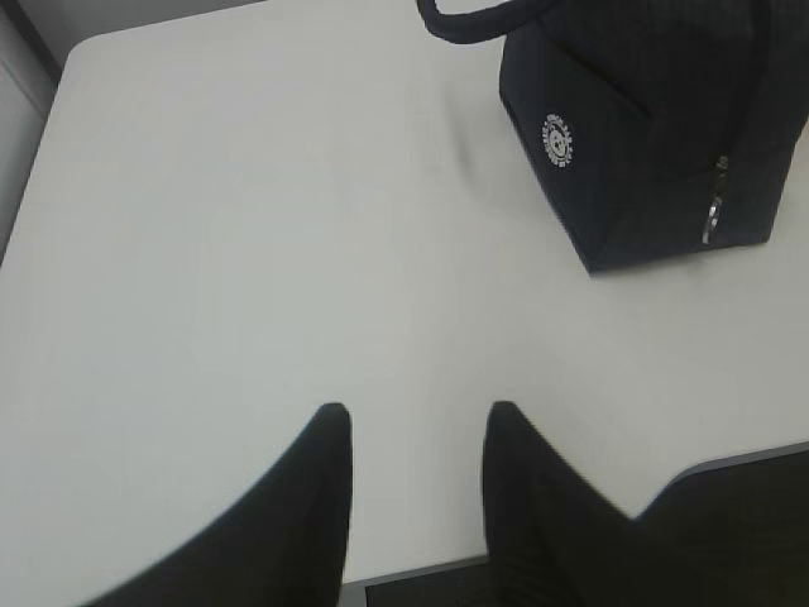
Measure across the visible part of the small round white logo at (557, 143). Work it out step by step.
True size: about 3.4 cm
Edges: (557, 115), (557, 166)
Apparent size = 166 - 115 = 51 px
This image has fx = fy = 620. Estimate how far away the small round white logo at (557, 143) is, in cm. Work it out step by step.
Distance = focal length * true size / apparent size = 620 * 3.4 / 51 = 41.3 cm
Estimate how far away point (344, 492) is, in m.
0.108
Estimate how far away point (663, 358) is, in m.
0.376
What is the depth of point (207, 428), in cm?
37.8
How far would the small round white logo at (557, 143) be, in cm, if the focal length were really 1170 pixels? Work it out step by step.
Distance = focal length * true size / apparent size = 1170 * 3.4 / 51 = 78.0 cm
